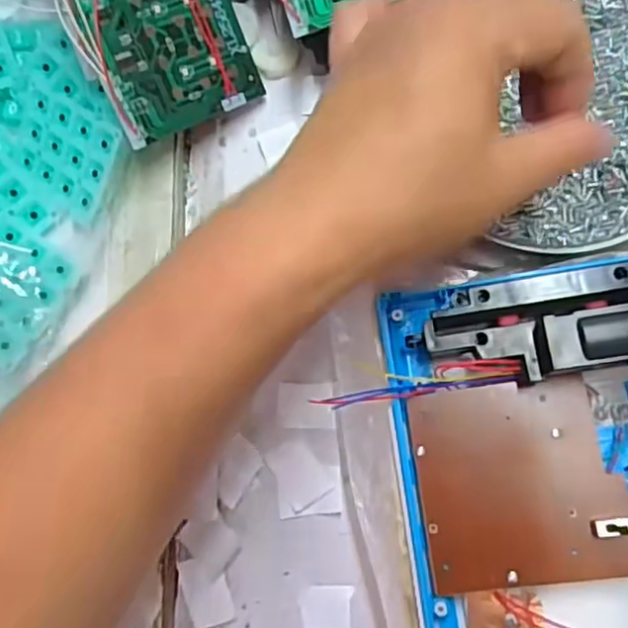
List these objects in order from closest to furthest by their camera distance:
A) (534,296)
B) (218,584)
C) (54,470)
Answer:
1. (54,470)
2. (534,296)
3. (218,584)

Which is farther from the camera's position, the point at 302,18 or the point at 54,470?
the point at 302,18

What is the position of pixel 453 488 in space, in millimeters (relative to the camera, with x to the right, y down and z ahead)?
(53, 66, 249)

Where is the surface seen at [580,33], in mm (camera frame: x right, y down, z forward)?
(88, -93, 211)

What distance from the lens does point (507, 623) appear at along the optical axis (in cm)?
24.1

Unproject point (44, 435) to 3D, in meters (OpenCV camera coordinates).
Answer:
(-0.076, 0.034, 0.187)

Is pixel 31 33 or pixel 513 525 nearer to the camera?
pixel 513 525

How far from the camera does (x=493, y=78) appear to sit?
191 mm

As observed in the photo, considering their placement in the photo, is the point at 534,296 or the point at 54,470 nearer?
the point at 54,470

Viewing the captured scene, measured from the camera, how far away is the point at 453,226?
201 mm

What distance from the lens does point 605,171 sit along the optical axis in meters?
0.285

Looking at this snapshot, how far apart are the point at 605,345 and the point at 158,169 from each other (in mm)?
220

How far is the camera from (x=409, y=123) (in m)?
0.189

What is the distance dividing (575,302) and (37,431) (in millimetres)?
188

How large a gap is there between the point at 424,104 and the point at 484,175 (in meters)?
0.030

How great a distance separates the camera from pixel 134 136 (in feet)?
0.970

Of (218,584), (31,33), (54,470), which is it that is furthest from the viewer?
(31,33)

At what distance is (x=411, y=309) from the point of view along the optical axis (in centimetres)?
26.3

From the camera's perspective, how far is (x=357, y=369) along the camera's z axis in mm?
271

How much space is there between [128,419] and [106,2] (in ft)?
0.639

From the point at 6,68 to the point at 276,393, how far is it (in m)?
0.213

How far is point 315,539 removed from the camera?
0.291m

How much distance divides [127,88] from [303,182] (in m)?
0.141
